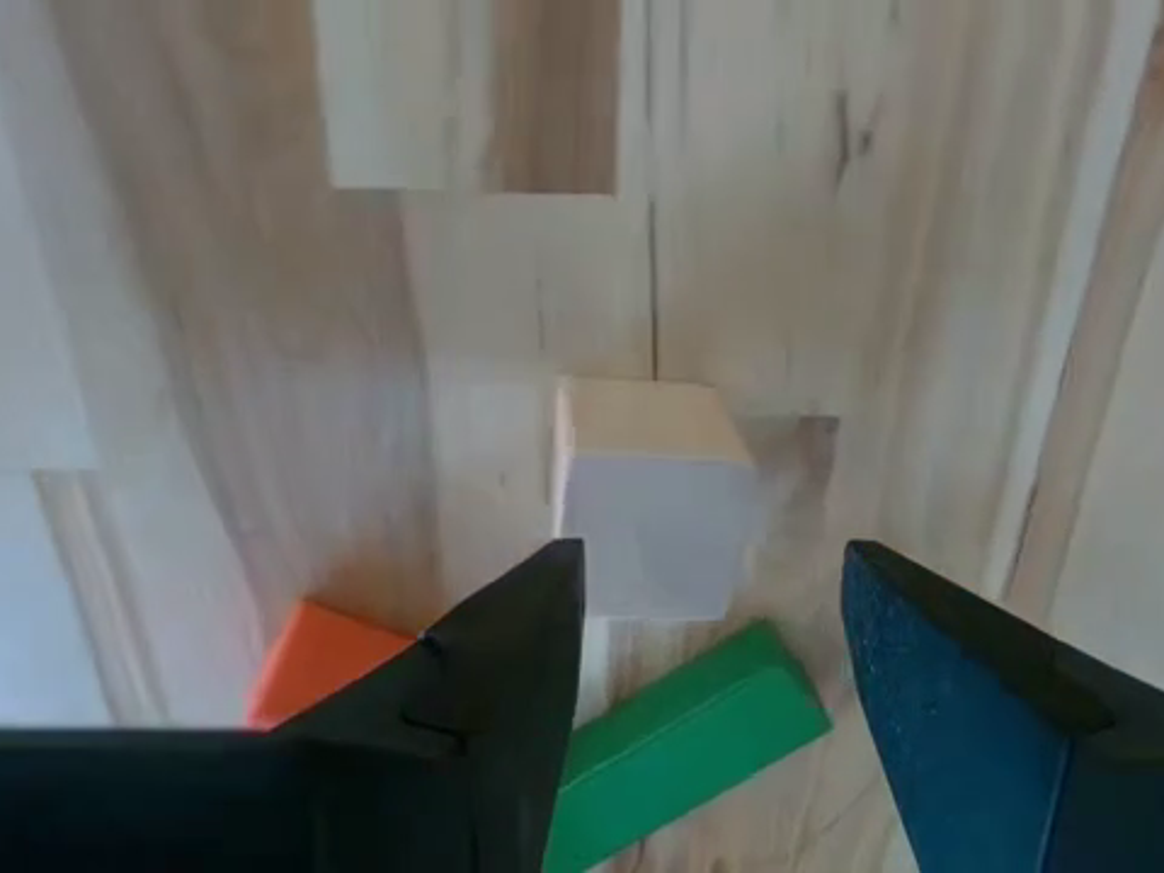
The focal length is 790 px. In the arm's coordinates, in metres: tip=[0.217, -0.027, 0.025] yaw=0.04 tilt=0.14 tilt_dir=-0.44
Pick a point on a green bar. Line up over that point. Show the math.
Green bar: at (687, 733)
Spot straight below the gripper: (710, 532)
Error right in the picture ≈ 0.001 m
Error up in the picture ≈ -0.060 m
Picture right, in the arm's axes = (cos(yaw), sin(yaw)) = (cos(0.04), sin(0.04)) = (0.999, 0.040)
Picture up, in the arm's axes = (-sin(yaw), cos(yaw)) = (-0.040, 0.999)
Move = error right × picture right + error up × picture up = 0.001 × (0.999, 0.040) + (-0.060) × (-0.040, 0.999) = (0.003, -0.060) m
New position = tip + move = (0.217, -0.027) + (0.003, -0.060) = (0.220, -0.087) m
Length of the move = √(0.003² + (-0.060)²) = 0.060 m
Already lined up (within 0.02 m)? 0.060 ≥ 0.02, so no
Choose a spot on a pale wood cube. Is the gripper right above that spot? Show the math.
Pale wood cube: at (651, 493)
Spot straight below the gripper: (710, 532)
Error right in the picture ≈ -0.010 m
Error up in the picture ≈ 0.007 m
Picture right, in the arm's axes = (cos(yaw), sin(yaw)) = (cos(0.04), sin(0.04)) = (0.999, 0.040)
Picture up, in the arm's axes = (-sin(yaw), cos(yaw)) = (-0.040, 0.999)
Move = error right × picture right + error up × picture up = -0.010 × (0.999, 0.040) + 0.007 × (-0.040, 0.999) = (-0.010, 0.007) m
New position = tip + move = (0.217, -0.027) + (-0.010, 0.007) = (0.207, -0.020) m
Length of the move = √((-0.010)² + 0.007²) = 0.012 m
Lined up (within 0.02 m)? 0.012 < 0.02, so yes
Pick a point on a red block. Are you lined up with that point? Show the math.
Red block: at (331, 660)
Spot straight below the gripper: (710, 532)
Error right in the picture ≈ -0.066 m
Error up in the picture ≈ -0.032 m
Picture right, in the arm's axes = (cos(yaw), sin(yaw)) = (cos(0.04), sin(0.04)) = (0.999, 0.040)
Picture up, in the arm's axes = (-sin(yaw), cos(yaw)) = (-0.040, 0.999)
Move = error right × picture right + error up × picture up = -0.066 × (0.999, 0.040) + (-0.032) × (-0.040, 0.999) = (-0.065, -0.035) m
New position = tip + move = (0.217, -0.027) + (-0.065, -0.035) = (0.152, -0.062) m
Length of the move = √((-0.065)² + (-0.035)²) = 0.074 m
Lined up (within 0.02 m)? 0.074 ≥ 0.02, so no
